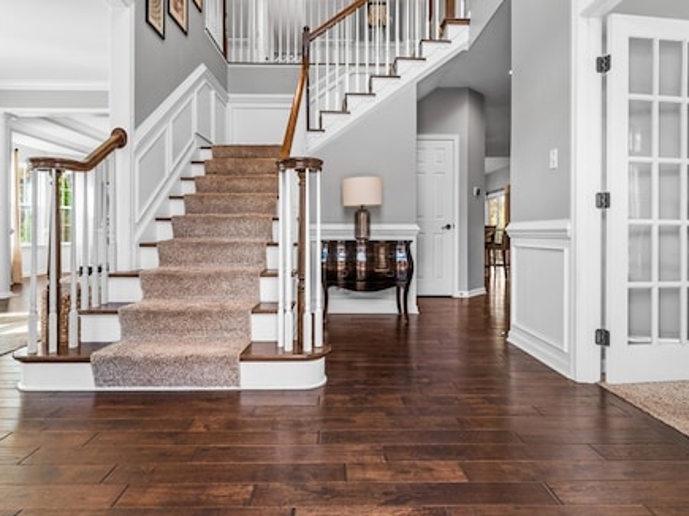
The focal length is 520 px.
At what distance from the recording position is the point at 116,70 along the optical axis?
347 centimetres

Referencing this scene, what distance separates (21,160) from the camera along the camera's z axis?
9.18 metres

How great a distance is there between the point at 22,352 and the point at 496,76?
531 centimetres

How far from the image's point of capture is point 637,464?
1.70 meters

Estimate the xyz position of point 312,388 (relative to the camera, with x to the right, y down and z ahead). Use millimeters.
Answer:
(-154, 633, 2540)

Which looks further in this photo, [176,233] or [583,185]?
[176,233]

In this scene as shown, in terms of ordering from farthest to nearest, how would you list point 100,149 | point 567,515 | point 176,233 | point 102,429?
point 176,233 > point 100,149 > point 102,429 > point 567,515

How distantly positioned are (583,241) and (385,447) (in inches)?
61.3

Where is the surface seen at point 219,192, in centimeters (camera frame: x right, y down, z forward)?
(-105, -56, 438)

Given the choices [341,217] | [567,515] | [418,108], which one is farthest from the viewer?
[418,108]

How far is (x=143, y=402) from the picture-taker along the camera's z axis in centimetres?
235

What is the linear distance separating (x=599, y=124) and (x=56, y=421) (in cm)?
286

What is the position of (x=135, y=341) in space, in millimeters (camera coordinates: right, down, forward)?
(-1131, 448, 2825)

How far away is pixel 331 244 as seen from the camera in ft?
15.4

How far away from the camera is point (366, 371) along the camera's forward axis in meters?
2.88

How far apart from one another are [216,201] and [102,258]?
110 centimetres

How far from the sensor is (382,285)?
473 cm

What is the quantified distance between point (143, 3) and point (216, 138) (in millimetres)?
1928

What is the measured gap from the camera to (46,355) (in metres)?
2.58

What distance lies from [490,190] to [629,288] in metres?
12.3

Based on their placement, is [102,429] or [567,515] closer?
[567,515]

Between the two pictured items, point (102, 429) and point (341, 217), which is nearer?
point (102, 429)

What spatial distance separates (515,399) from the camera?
2374 mm
